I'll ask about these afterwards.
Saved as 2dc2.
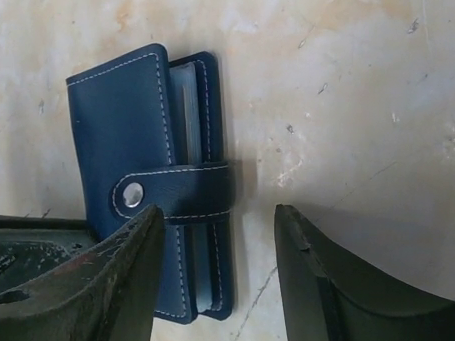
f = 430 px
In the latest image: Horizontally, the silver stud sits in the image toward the left.
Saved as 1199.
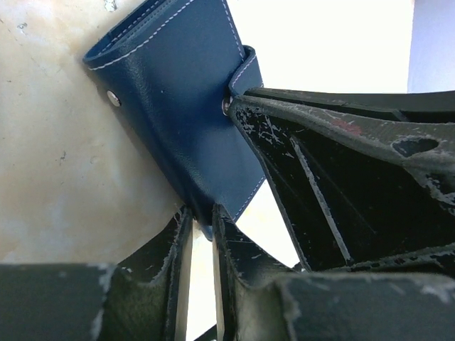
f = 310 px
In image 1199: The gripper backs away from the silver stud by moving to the right.
